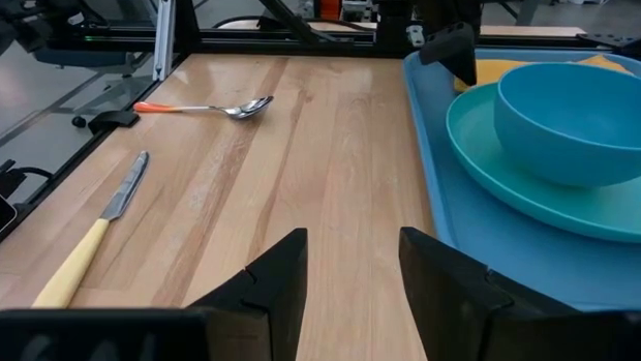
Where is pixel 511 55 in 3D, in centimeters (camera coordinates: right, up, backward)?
(30.7, 20.1, -53.6)

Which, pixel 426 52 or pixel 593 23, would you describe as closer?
pixel 426 52

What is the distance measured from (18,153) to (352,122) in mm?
2155

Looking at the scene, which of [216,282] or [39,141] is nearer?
[216,282]

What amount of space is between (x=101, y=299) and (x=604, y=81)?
493 millimetres

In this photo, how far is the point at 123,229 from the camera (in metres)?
0.300

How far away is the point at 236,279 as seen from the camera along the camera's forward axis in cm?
6.9

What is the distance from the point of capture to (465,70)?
441 millimetres

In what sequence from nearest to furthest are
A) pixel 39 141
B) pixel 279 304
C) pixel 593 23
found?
pixel 279 304 → pixel 39 141 → pixel 593 23

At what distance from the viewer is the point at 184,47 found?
59.7cm

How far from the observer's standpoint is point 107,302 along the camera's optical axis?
24.7 centimetres

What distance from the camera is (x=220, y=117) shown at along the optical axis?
0.441 m

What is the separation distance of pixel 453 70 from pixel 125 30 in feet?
1.957

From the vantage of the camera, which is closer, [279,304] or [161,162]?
[279,304]

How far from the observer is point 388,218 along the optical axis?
0.305 metres

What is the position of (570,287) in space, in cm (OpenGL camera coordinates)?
(18.6, -8.0, -24.7)

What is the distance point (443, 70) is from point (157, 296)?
49.2cm

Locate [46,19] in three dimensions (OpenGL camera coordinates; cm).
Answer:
(-48.5, 28.5, -58.8)

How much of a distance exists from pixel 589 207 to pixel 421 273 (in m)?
0.305

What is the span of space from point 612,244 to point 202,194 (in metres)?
0.367

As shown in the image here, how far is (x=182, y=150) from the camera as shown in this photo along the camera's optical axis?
1.270 feet

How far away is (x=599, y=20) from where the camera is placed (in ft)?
10.506

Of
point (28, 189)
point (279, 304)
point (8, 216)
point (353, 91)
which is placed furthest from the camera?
point (353, 91)
